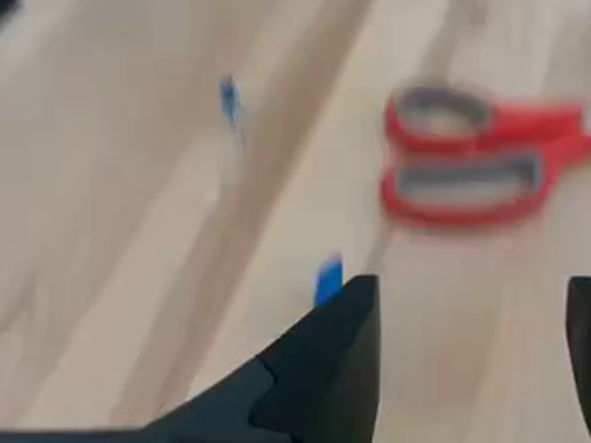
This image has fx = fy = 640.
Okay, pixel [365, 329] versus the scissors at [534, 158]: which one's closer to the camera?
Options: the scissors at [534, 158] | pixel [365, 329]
pixel [365, 329]

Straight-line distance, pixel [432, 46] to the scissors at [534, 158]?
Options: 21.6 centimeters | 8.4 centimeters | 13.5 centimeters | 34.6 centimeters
8.4 centimeters

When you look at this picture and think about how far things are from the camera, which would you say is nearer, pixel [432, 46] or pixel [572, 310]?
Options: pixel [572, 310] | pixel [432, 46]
pixel [572, 310]

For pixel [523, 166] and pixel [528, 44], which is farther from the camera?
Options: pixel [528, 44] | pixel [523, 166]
pixel [528, 44]

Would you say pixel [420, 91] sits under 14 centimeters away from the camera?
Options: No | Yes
No

